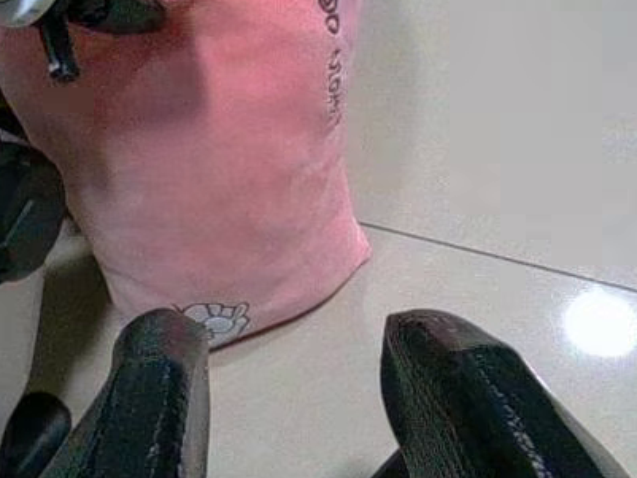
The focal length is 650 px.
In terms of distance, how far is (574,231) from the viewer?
0.696 metres

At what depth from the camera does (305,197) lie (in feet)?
1.620

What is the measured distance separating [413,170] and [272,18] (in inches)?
14.19

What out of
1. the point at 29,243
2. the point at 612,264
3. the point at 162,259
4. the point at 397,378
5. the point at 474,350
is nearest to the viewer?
the point at 474,350

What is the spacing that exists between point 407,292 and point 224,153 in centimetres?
28.8

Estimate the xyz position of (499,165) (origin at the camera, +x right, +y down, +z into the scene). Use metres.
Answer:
(0.193, -0.077, 0.733)

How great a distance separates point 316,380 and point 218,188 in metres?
0.234

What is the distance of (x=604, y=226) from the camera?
70.1cm

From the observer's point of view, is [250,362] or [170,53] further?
[250,362]

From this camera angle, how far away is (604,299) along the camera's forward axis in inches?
25.91

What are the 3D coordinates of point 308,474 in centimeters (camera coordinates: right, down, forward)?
(-0.9, 20.4, 55.2)

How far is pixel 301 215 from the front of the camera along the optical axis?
0.504m

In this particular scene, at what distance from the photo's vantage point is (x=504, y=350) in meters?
0.080

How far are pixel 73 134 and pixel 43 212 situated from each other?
0.061 m

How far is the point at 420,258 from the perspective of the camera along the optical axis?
0.670m

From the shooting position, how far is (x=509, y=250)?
68.2 centimetres

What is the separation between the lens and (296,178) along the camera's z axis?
0.470 metres

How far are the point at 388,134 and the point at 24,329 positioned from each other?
1.520 ft

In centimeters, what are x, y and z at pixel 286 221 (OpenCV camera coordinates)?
(-2.5, -1.3, 49.8)

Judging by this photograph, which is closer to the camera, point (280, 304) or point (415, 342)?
point (415, 342)

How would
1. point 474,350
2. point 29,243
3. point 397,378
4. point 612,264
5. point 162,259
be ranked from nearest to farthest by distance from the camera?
point 474,350 < point 397,378 < point 29,243 < point 162,259 < point 612,264

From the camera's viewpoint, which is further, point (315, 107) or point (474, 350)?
point (315, 107)

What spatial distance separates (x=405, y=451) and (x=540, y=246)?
62.7cm
